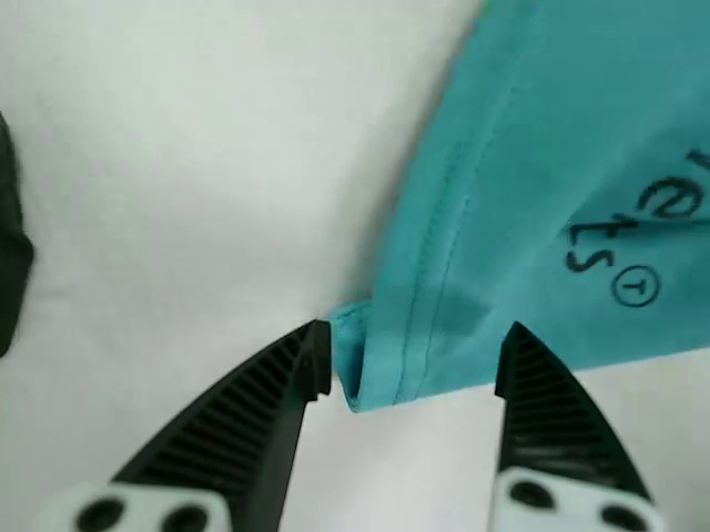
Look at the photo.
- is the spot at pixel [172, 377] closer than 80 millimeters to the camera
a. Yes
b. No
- b.
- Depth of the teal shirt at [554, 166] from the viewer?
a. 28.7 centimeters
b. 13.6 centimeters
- b.
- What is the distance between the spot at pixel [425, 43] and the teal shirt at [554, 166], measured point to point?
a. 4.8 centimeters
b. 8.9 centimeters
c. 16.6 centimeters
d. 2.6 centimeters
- a.
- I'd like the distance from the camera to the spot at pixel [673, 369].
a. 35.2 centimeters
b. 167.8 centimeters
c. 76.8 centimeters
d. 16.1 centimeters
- d.
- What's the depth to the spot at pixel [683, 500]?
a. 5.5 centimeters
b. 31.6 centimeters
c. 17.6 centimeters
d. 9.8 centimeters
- c.
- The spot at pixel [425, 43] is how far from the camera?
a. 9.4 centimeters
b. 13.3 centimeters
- b.
